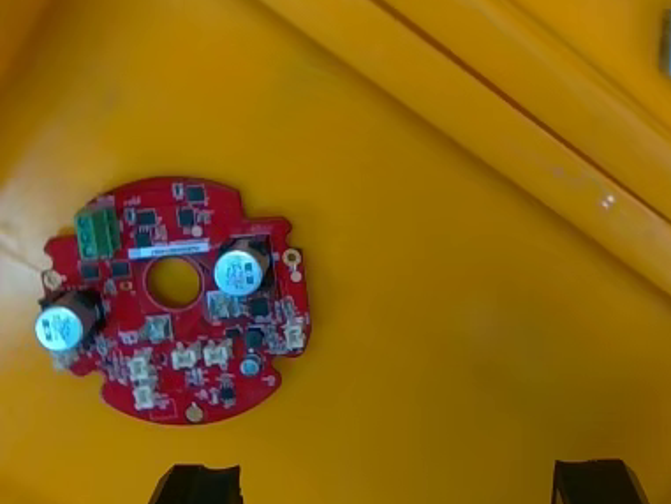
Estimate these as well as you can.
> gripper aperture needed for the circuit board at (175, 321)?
about 93 mm
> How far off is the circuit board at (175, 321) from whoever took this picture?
about 242 mm
